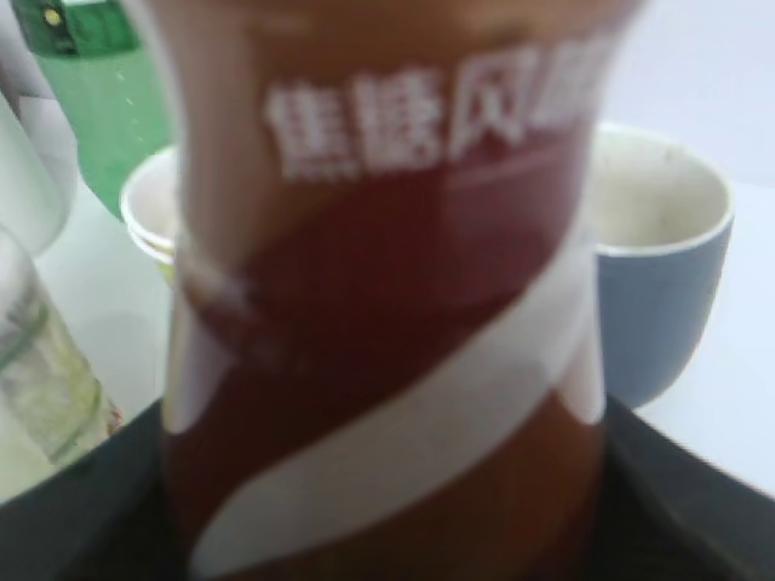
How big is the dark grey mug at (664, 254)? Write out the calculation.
Physical span ~ 8.4 cm
Edges: (656, 135), (674, 381)
Span in pixels = sqrt((674 - 656)**2 + (381 - 135)**2) = 247 px
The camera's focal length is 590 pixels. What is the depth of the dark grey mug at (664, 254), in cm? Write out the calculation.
Depth = focal length * physical span / span in pixels = 590 * 8.4 / 247 = 20.1 cm
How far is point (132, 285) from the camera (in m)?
0.275
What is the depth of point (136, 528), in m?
0.066
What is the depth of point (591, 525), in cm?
7.6
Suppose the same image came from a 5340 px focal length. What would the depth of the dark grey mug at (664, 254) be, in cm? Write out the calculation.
Depth = focal length * physical span / span in pixels = 5340 * 8.4 / 247 = 181.6 cm
